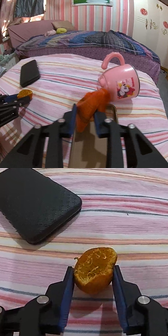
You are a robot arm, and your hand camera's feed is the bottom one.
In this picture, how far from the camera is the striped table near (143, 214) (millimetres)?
183mm.
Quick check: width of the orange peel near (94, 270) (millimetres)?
28mm.
